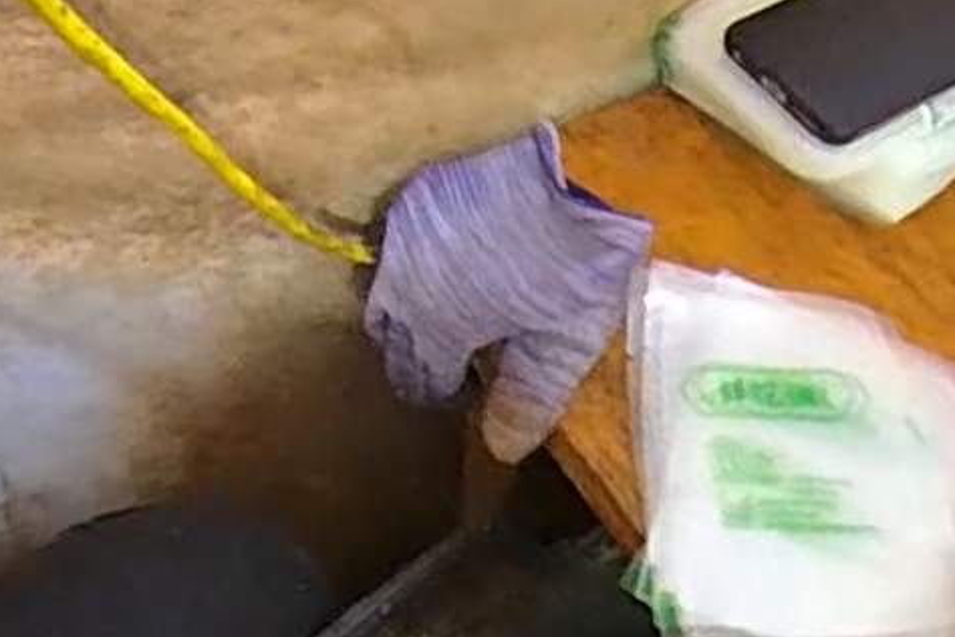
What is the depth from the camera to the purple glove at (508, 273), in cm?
52.0
